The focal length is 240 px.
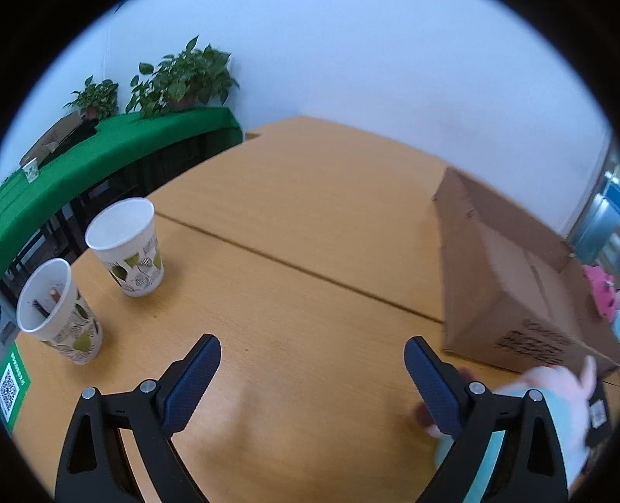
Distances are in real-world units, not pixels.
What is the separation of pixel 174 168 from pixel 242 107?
0.40 metres

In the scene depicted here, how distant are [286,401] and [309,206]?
0.808ft

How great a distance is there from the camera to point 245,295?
0.21 m

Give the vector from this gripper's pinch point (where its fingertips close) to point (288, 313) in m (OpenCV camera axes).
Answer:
(-0.019, 0.004, 0.072)

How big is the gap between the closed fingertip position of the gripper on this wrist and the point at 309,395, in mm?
64

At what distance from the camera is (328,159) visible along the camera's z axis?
0.47m

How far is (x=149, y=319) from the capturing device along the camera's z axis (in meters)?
0.17

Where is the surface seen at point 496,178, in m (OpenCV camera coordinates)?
(0.730, -0.355, 0.677)

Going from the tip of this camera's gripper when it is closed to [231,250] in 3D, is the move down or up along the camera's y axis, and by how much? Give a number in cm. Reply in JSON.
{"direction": "up", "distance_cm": 5.4}

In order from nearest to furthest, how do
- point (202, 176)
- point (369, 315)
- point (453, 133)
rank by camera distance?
point (369, 315) < point (202, 176) < point (453, 133)

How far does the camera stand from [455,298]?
0.681 feet

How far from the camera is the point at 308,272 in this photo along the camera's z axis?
0.791 ft

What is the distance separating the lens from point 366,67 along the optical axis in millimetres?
603

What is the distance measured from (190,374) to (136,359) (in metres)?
0.12

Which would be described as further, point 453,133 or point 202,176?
point 453,133

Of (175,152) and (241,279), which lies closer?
(241,279)

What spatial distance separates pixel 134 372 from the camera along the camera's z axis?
0.14 m

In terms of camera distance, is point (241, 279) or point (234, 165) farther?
point (234, 165)

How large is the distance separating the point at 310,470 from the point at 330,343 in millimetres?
105

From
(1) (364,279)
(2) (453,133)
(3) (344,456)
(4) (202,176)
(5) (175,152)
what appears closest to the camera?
(3) (344,456)

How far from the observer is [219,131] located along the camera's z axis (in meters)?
0.89

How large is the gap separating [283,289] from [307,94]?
33.98 inches

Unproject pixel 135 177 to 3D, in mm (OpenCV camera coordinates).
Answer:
(-677, -350, 685)

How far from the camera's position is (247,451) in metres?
0.12

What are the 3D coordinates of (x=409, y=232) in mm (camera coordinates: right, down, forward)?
(141, -51, 321)

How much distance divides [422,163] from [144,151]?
89.2cm

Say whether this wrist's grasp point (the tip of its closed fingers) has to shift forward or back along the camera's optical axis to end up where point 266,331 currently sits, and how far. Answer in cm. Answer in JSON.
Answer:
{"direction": "forward", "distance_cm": 5.7}
